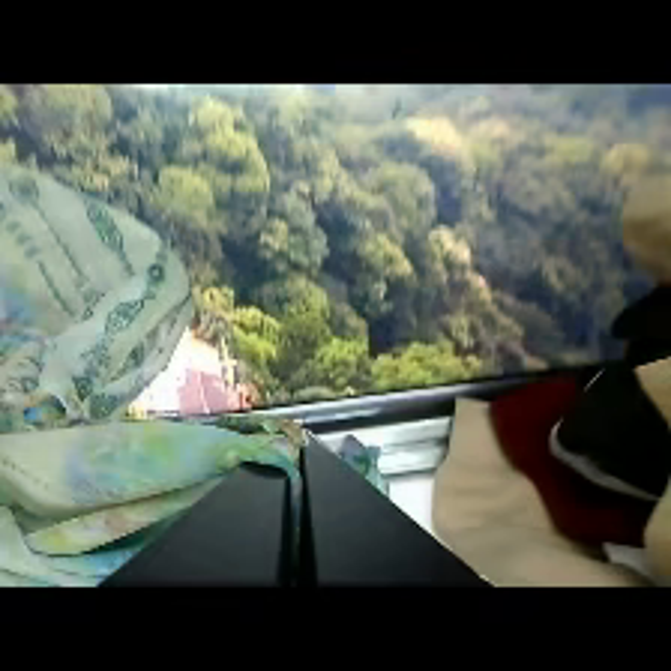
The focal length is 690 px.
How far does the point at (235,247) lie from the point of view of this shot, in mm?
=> The estimated depth of the point at (235,247) from the camera is 522 mm.
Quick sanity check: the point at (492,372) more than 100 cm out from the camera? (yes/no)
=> No.
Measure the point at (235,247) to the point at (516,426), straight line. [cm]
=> Measured point to point, the point at (235,247) and the point at (516,426) are 25.8 cm apart.
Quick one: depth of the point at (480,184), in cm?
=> Relative to the camera, the point at (480,184) sits at a depth of 53.5 cm.
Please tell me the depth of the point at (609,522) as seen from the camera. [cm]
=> The point at (609,522) lies at roughly 49.1 cm from the camera.
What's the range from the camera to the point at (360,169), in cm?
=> From the viewpoint of this photo, the point at (360,169) is 52.7 cm away.
